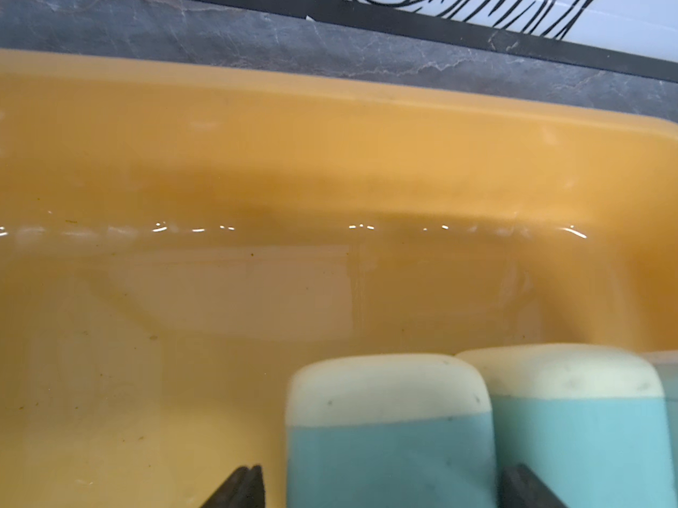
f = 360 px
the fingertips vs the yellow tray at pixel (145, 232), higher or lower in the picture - lower
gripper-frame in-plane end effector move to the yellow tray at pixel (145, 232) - left by 10.2 centimeters, up by 3.4 centimeters
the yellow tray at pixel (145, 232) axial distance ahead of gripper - 8.5 centimeters
